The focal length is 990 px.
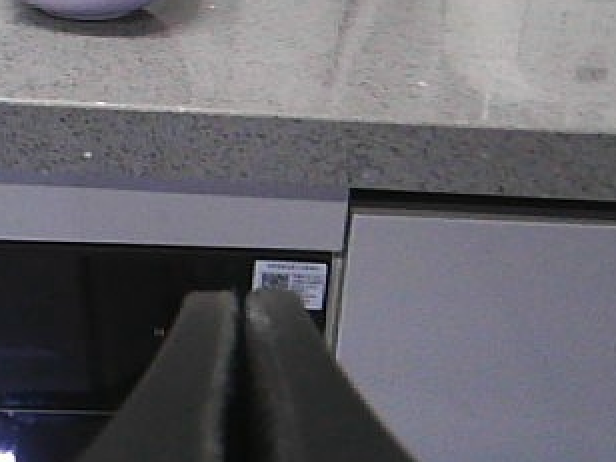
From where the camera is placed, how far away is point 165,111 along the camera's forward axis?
471 mm

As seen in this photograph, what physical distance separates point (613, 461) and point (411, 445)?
12.1 centimetres

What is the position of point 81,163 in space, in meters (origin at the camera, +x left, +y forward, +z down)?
(0.111, 0.481, -0.033)

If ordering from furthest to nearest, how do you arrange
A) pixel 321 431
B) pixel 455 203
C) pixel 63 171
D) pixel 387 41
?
pixel 387 41, pixel 455 203, pixel 63 171, pixel 321 431

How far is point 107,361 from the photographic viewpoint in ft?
1.850

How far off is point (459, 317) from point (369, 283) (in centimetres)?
5.5

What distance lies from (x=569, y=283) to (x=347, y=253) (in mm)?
121

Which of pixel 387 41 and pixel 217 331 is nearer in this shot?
pixel 217 331

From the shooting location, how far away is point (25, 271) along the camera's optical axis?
529mm

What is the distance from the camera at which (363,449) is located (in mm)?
86

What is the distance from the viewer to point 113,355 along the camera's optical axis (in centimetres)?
56.2

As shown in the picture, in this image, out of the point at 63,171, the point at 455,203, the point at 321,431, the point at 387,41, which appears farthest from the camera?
the point at 387,41

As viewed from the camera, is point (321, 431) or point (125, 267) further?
point (125, 267)

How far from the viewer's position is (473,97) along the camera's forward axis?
0.517 m

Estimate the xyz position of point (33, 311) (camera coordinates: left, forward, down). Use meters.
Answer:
(0.150, 0.543, 0.044)

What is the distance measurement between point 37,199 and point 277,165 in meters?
0.126

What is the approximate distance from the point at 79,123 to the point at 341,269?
163 mm

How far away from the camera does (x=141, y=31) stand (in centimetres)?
56.4

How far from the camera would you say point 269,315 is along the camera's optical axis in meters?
0.110

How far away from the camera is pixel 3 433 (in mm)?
583

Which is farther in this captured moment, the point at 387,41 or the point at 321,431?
the point at 387,41

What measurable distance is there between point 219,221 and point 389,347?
12.3 cm

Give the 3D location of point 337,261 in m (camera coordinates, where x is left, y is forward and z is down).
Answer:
(-0.015, 0.541, 0.016)
